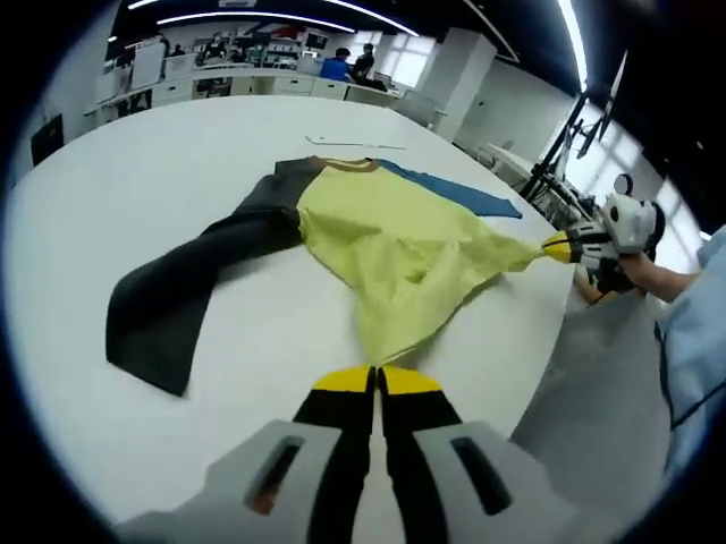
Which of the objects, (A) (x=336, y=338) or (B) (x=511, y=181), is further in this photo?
(B) (x=511, y=181)

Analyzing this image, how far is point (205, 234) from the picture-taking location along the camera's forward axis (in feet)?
0.532

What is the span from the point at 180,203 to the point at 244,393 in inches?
9.89

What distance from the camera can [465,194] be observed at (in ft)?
1.641

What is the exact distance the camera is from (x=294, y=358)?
17.3 centimetres

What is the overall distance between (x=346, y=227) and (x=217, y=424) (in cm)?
22.1

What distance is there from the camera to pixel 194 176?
0.268 meters

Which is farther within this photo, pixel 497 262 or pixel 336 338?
pixel 497 262

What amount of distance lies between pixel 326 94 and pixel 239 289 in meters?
2.506

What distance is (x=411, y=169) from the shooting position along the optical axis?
0.497 metres

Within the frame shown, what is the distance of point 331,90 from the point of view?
1.915 meters

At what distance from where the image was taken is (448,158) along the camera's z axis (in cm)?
69.0

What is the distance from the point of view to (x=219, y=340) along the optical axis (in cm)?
15.8

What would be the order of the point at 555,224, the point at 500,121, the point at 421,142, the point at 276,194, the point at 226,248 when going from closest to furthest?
1. the point at 226,248
2. the point at 276,194
3. the point at 421,142
4. the point at 555,224
5. the point at 500,121

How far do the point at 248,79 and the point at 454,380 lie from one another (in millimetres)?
4900

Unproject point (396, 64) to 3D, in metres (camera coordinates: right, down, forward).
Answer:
(0.535, -4.683, 3.989)

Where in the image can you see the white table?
(171, 171)

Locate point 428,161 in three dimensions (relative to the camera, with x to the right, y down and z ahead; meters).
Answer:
(0.148, -0.286, 0.586)
